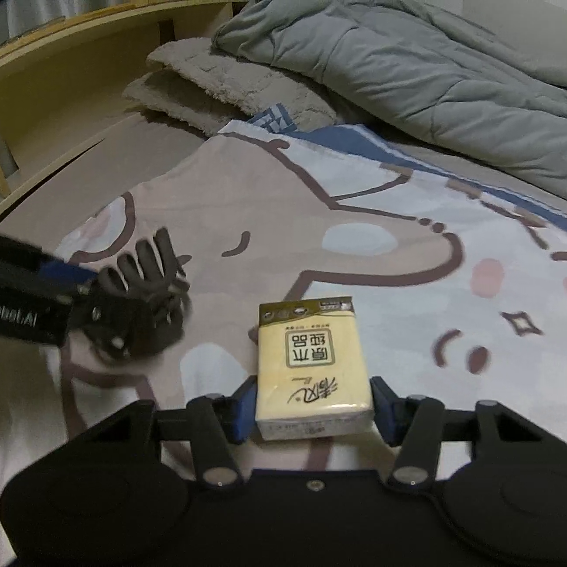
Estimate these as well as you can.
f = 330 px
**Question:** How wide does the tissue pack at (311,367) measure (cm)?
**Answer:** 4.5 cm

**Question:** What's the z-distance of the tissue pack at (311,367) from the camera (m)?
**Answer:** 0.131 m

